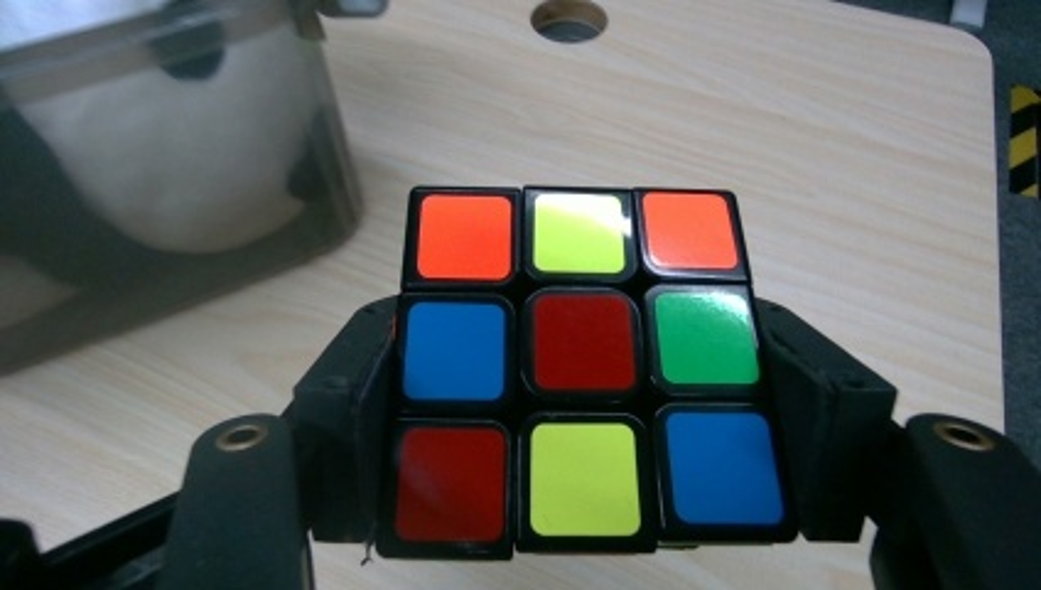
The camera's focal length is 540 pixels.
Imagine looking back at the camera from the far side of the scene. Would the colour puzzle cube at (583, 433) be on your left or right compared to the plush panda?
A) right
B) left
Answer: B
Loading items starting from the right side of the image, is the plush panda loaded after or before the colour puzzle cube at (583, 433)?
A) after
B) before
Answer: A
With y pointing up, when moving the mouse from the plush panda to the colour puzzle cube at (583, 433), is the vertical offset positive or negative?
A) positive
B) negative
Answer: B
